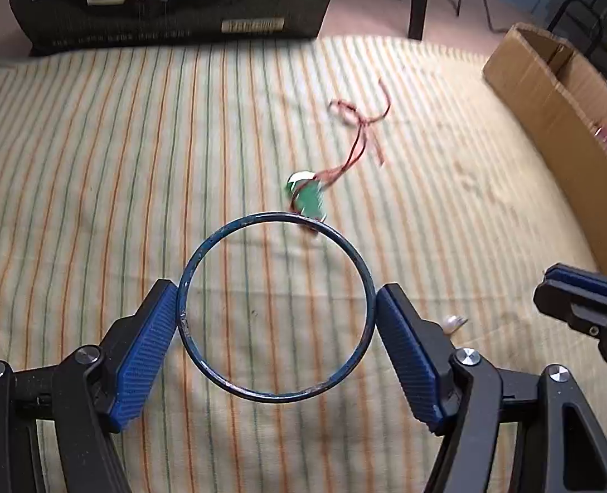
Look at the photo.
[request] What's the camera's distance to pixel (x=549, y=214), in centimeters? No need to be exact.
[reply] 21 cm.
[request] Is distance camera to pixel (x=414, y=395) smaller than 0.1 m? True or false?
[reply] True.
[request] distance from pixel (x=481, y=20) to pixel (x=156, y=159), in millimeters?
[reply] 470 mm.
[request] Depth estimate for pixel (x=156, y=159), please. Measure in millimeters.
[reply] 160 mm.
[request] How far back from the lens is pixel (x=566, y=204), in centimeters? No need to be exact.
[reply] 22 cm.
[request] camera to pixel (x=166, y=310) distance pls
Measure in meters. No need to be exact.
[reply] 0.10 m.
